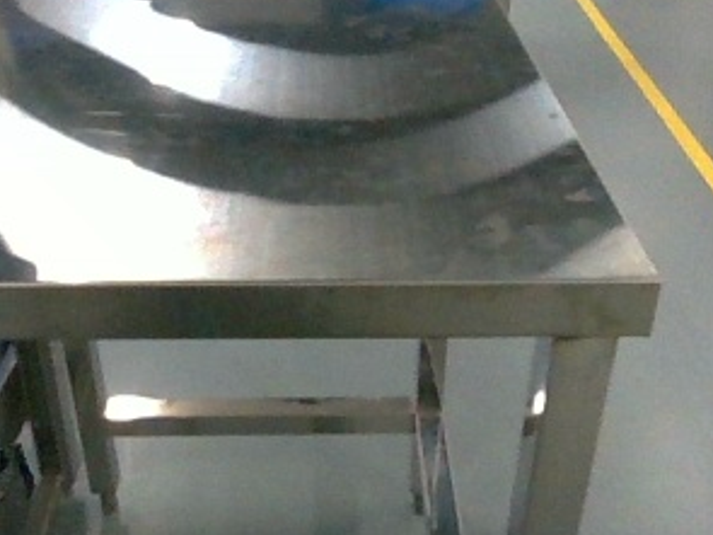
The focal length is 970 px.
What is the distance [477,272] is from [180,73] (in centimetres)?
38.0

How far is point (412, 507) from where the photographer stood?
1.456 m

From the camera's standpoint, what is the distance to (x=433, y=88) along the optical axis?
2.571 ft

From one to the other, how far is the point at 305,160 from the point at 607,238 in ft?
0.692

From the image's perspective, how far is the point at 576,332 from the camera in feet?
1.780

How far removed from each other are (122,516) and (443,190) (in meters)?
0.991

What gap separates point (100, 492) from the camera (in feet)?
4.585

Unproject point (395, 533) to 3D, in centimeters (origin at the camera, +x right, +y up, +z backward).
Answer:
(5.5, -38.5, -141.2)

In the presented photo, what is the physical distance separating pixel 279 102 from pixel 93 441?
753 mm

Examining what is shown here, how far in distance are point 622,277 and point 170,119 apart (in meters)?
0.360

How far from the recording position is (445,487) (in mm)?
1218

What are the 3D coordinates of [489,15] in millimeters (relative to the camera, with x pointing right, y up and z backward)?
(129, 245, -949)

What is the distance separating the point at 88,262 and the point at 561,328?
26.6cm

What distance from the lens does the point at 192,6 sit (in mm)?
965

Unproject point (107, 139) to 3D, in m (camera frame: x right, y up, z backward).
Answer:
(-0.178, 0.092, -0.689)

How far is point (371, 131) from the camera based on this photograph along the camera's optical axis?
708mm

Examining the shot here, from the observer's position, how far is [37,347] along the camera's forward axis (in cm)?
126.7

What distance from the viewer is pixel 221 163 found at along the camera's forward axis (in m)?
0.658
